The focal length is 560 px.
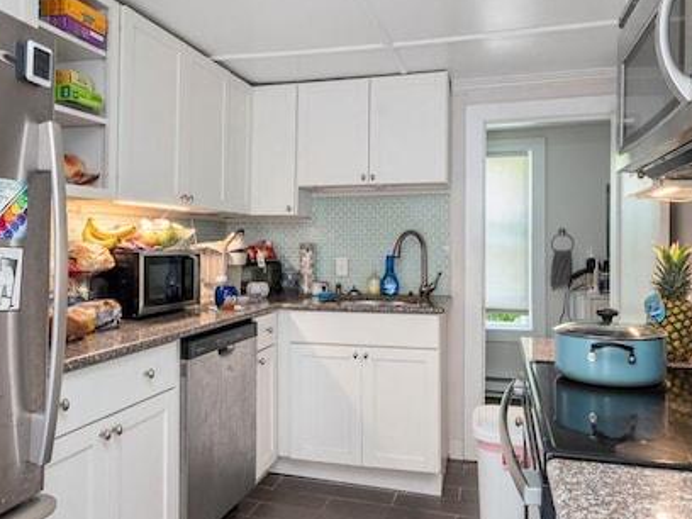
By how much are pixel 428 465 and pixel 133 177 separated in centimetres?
195

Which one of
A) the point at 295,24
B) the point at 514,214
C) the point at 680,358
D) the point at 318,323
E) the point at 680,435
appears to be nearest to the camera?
the point at 680,435

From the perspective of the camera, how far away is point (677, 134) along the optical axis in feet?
3.58

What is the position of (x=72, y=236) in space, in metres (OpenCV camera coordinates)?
(-1.13, -0.10, 2.26)

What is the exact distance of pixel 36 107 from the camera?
47.4 inches

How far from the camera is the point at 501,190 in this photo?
482 cm

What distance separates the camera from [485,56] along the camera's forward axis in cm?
284

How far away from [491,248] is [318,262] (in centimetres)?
190

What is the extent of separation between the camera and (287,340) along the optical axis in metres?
2.96

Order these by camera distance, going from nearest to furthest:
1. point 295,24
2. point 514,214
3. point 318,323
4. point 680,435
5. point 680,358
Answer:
point 680,435 < point 680,358 < point 295,24 < point 318,323 < point 514,214

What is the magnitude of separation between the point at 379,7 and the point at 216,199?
126 centimetres

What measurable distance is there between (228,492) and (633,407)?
1.78 metres

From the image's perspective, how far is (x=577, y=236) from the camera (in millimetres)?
4636

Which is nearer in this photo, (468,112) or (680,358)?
(680,358)

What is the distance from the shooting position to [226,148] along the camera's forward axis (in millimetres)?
2993

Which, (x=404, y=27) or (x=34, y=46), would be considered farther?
(x=404, y=27)

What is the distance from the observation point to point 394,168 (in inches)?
122

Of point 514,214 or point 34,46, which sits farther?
point 514,214

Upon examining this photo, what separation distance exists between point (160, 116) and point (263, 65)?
803 mm

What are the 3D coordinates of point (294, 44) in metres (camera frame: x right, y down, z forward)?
(-0.25, -1.03, 2.65)

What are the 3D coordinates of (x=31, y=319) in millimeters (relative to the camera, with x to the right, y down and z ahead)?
(-691, 131, 1211)

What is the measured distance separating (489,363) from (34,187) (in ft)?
13.7

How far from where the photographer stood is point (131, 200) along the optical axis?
2.21 metres
